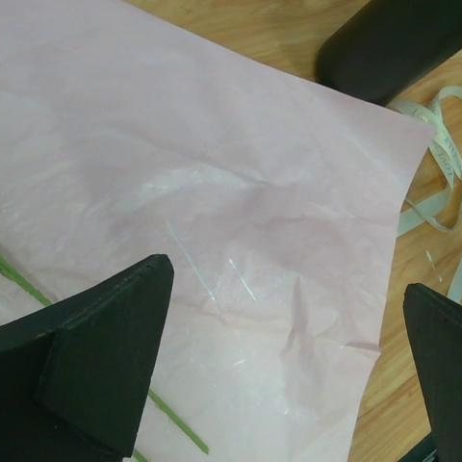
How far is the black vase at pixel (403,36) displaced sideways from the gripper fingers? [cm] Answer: right by 9.9 centimetres
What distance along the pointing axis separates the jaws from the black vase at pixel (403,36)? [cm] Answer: 28.5 centimetres
